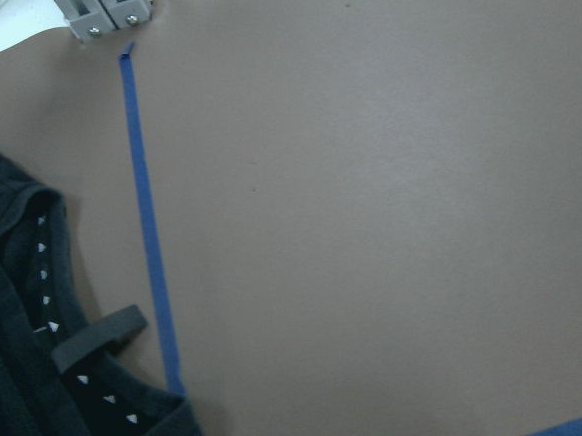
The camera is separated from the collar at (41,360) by 0.276 meters.
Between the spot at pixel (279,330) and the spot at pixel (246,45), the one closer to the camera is the spot at pixel (279,330).
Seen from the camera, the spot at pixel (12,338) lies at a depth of 0.284 meters.
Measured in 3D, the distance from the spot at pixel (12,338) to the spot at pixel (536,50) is 0.391 meters.
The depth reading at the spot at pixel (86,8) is 0.368 meters.
